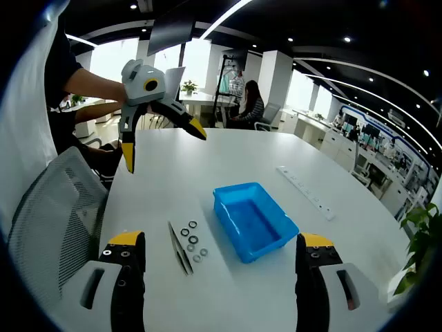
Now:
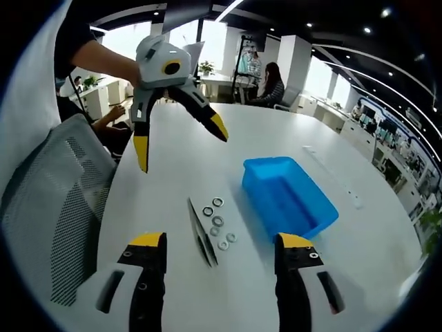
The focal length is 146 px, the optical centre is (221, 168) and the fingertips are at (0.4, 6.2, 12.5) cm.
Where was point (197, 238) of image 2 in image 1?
[176, 253]
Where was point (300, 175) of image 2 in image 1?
[266, 198]
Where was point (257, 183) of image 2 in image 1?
[224, 209]
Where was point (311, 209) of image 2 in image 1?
[275, 227]
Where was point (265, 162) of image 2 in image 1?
[233, 189]
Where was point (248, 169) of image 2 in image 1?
[217, 197]
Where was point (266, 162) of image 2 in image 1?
[234, 189]
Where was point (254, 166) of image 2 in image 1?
[222, 194]
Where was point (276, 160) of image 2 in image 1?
[244, 186]
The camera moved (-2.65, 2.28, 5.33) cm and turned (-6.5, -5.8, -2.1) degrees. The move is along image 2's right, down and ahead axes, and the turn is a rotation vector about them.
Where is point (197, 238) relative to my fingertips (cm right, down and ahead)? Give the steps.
Same point in image 1: (176, 253)
Lens distortion: too large to triangulate
Estimated depth ≈ 18.7 cm
Right of the camera ≈ -3.4 cm
Down from the camera ≈ 9.8 cm
Offset = (right, down, depth) - fingertips = (-3.4, 9.8, 18.7) - (0.4, 6.2, 12.5) = (-3.8, 3.6, 6.2) cm
If I closed now, would that point be between the fingertips? no
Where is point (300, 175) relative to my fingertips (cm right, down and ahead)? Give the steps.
Same point in image 1: (266, 198)
Lens distortion: too large to triangulate
Estimated depth ≈ 26.5 cm
Right of the camera ≈ 15.9 cm
Down from the camera ≈ 1.3 cm
Offset = (right, down, depth) - fingertips = (15.9, 1.3, 26.5) - (0.4, 6.2, 12.5) = (15.5, -4.9, 14.0) cm
If I closed now, would that point be between the fingertips? no
